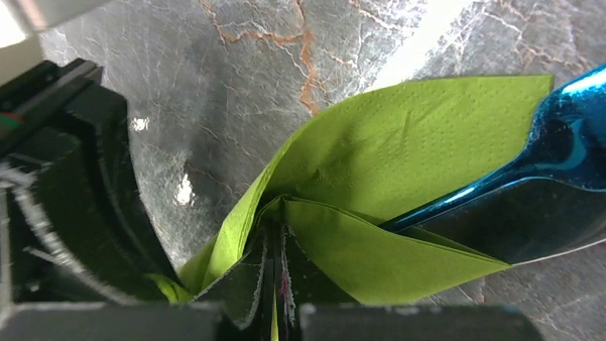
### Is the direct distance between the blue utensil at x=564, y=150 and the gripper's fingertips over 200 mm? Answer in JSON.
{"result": false}

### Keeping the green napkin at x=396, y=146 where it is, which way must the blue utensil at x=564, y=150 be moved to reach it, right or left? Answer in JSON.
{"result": "left"}

